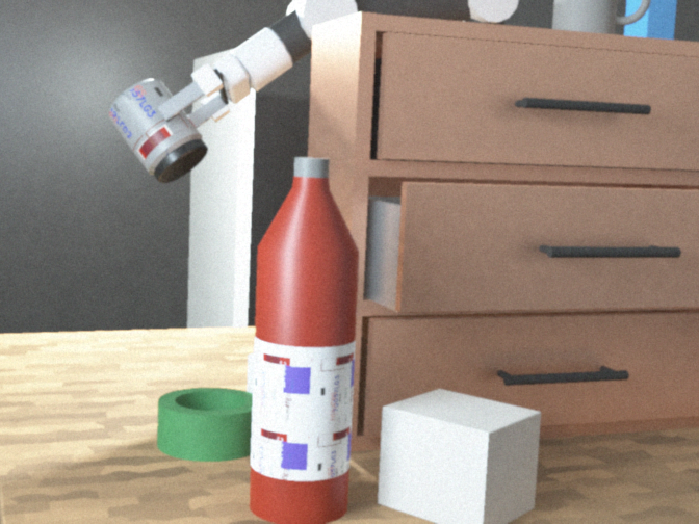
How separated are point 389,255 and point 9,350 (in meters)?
0.709

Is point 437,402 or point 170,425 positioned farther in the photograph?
point 170,425

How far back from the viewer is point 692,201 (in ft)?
3.435

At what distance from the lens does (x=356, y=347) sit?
1022 millimetres

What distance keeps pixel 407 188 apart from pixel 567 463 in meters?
0.346

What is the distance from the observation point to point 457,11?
4.615 feet

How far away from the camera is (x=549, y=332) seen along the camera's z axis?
1087mm

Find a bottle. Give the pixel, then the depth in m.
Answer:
(304, 356), 0.812 m

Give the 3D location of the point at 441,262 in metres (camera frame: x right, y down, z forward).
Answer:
(0.090, 0.001, 0.955)

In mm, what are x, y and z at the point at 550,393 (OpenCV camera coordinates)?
(225, 147, 1098)

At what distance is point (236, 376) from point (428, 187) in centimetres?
50.8

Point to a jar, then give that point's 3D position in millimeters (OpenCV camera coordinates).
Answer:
[157, 134], at (-251, -167, 1274)

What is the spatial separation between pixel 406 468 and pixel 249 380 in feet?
0.910

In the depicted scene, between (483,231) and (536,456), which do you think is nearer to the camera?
(536,456)

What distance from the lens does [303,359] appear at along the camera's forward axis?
2.664 feet

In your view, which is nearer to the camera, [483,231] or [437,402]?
[437,402]

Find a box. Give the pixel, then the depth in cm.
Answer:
[459,459], 83.2 cm

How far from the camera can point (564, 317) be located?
1091 mm

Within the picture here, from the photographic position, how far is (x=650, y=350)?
1138 millimetres

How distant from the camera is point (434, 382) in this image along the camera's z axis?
3.431 ft
